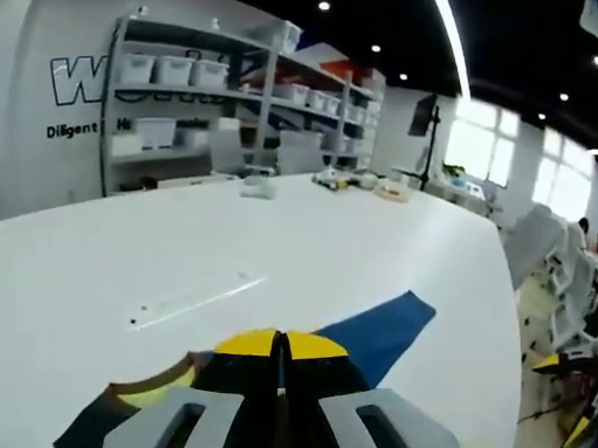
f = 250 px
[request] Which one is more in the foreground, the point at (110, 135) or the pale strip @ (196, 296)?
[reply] pale strip @ (196, 296)
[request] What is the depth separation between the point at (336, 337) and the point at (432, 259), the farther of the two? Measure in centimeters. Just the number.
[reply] 32.1
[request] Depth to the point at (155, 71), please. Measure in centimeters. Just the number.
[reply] 147.4
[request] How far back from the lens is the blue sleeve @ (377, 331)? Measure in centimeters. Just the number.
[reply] 37.6
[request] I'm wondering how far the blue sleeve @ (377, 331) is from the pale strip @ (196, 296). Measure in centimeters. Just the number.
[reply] 31.2
